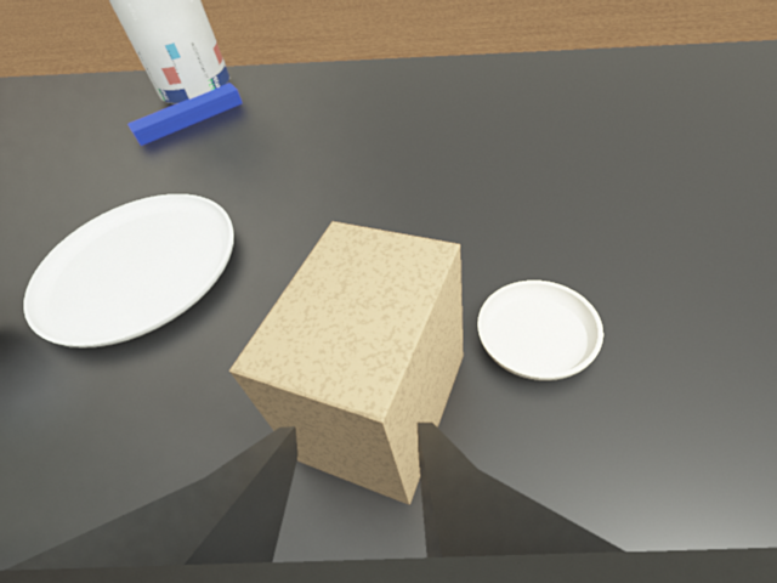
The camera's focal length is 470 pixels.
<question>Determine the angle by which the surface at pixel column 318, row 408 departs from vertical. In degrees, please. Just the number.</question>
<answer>0</answer>
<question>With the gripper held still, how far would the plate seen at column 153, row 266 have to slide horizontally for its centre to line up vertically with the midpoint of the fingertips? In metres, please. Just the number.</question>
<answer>0.24</answer>
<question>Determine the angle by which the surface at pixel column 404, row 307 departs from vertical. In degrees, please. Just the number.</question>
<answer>90</answer>
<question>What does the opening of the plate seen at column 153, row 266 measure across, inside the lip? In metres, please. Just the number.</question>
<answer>0.13</answer>
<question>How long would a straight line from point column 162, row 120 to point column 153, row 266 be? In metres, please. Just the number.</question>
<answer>0.19</answer>
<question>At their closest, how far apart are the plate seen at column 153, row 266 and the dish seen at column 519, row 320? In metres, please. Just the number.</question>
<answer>0.16</answer>
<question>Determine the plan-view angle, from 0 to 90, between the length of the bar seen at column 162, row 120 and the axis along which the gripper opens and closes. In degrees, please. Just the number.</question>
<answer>33</answer>
